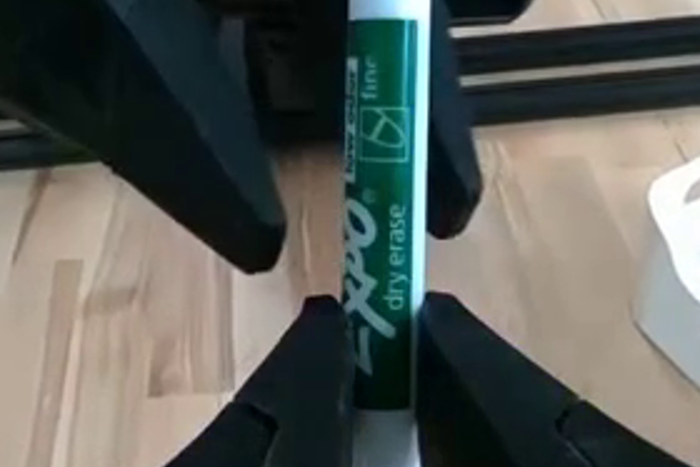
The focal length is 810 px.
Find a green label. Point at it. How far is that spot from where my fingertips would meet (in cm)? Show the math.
Where the fingertips would meet: at (386, 330), depth ≈ 10.9 cm
Green label: at (376, 116), depth ≈ 9.5 cm
Ahead = object depth - fingertip depth = 9.5 - 10.9 = -1.4 cm
Right of the fingertips ≈ -0.3 cm
Down from the fingertips ≈ -2.7 cm
Total distance = √(ahead² + right² + down²) = √((-1.4)² + (-0.3)² + (-2.7)²) = 3.1 cm
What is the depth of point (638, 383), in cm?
39.7
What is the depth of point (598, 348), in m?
0.412
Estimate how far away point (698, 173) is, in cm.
38.9
